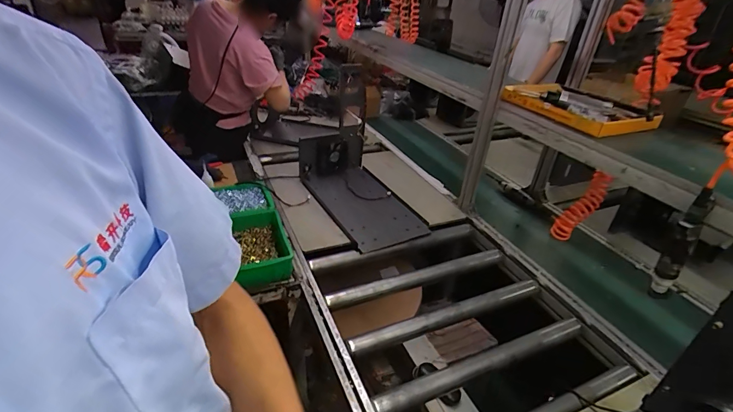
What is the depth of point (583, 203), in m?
1.238
